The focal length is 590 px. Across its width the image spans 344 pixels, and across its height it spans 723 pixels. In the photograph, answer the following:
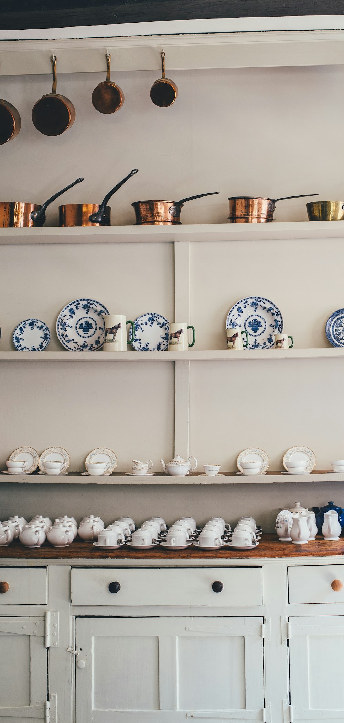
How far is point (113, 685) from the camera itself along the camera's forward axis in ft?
6.87

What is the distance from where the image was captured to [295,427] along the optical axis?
2.59 m

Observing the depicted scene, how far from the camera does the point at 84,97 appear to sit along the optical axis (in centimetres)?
270

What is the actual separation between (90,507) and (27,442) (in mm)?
407

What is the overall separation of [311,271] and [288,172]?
461mm

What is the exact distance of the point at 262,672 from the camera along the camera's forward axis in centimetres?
207

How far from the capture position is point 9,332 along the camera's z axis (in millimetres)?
2676

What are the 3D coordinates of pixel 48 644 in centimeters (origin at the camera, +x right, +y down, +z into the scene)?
(-44, 102, 212)

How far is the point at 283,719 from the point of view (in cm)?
206

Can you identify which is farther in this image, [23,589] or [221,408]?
[221,408]

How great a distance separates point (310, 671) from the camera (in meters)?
2.07

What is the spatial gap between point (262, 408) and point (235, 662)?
3.34ft

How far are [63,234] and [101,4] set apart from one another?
979 millimetres

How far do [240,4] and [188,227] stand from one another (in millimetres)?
957

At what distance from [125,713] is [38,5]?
2817 mm

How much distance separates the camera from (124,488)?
8.59 feet

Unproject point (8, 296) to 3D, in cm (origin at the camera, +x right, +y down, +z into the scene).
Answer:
(-74, -30, 268)

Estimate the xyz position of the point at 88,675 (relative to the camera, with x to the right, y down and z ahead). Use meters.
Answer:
(-0.30, 1.12, 2.10)

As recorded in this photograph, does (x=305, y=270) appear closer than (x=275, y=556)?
No

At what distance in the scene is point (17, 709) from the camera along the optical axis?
2113 mm
